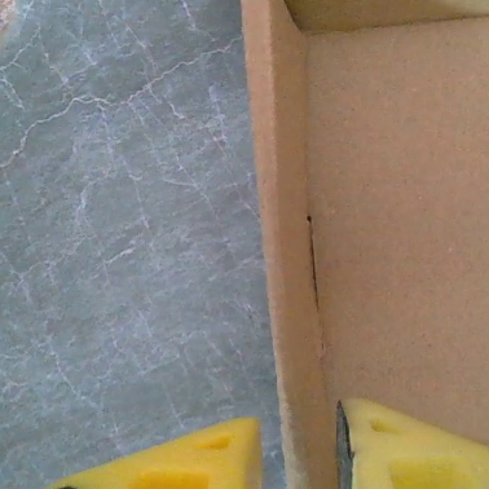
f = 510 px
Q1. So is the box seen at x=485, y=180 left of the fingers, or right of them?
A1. right

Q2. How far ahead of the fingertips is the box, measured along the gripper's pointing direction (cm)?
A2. 6.2cm

